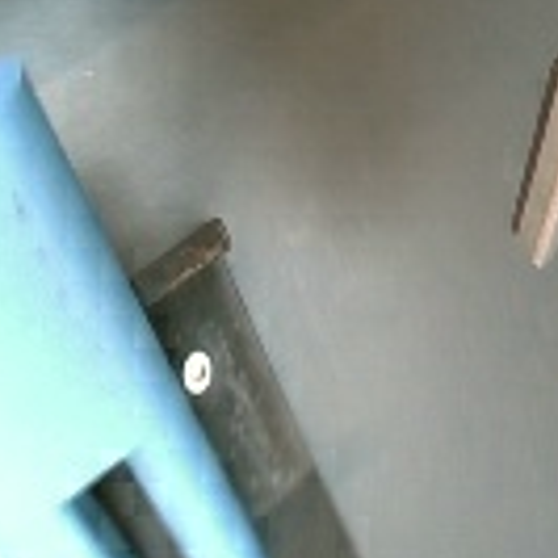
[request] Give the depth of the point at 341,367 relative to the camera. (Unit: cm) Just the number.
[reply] 24.9
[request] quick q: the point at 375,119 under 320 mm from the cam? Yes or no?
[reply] yes
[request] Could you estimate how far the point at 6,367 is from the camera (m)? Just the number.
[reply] 0.148
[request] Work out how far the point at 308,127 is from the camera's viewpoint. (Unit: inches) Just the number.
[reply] 9.6
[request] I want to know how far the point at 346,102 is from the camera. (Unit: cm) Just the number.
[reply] 24.6
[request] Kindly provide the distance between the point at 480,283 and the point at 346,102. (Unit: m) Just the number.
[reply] 0.076
